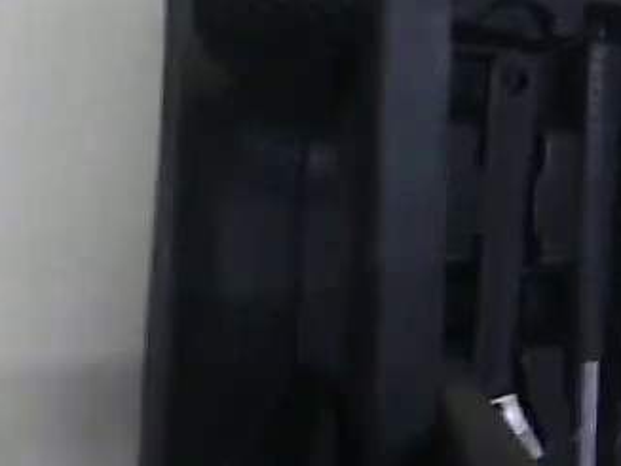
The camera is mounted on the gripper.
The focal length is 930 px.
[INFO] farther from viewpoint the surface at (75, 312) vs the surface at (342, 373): the surface at (75, 312)
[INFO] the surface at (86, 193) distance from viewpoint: 31.4 centimetres
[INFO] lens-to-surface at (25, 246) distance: 30.7 centimetres
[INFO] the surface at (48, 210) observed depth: 30.9 centimetres
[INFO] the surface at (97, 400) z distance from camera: 32.1 centimetres
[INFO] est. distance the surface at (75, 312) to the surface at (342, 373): 22.4 centimetres
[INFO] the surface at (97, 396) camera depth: 32.1 centimetres
